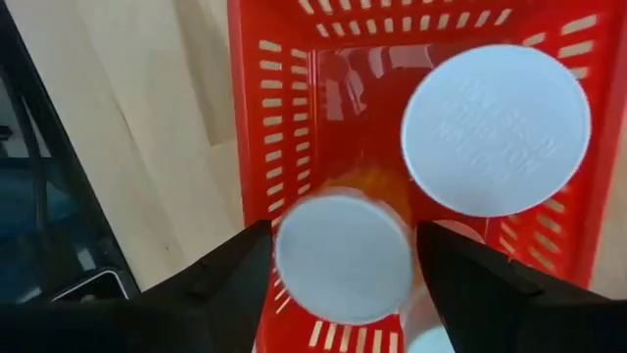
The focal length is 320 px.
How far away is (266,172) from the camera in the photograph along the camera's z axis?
124mm

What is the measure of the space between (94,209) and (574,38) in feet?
0.88

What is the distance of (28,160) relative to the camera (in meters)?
0.21

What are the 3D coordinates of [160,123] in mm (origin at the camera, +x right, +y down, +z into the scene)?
(-94, -33, 188)

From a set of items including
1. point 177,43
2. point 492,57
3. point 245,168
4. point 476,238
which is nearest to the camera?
point 492,57

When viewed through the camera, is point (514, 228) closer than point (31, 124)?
Yes

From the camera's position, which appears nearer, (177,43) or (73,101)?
(177,43)

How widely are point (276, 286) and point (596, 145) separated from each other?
0.395ft

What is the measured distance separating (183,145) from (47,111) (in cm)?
10.3

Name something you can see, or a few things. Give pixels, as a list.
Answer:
- pill bottle [343, 257]

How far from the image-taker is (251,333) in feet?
0.27

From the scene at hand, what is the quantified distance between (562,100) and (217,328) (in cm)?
9.4

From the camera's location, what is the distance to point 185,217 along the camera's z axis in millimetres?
200

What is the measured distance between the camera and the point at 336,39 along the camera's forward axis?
141mm

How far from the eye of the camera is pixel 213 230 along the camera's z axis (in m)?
0.20

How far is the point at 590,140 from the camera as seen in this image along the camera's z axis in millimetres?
92

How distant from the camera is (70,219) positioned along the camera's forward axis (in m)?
0.21

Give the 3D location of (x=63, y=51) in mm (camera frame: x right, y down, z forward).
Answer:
(-157, -78, 193)
